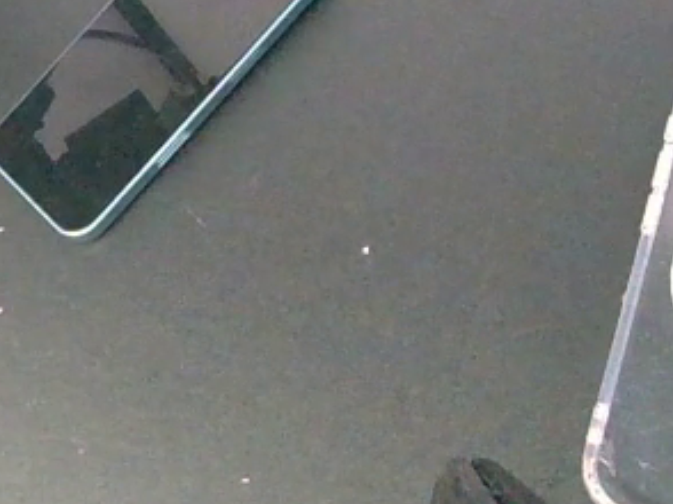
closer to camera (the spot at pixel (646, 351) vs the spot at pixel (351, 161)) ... spot at pixel (646, 351)
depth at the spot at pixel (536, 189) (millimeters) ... 296
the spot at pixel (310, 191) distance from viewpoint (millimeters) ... 313
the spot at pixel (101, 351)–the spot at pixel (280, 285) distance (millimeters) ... 67
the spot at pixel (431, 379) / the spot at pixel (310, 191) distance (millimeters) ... 76
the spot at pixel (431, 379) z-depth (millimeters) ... 283
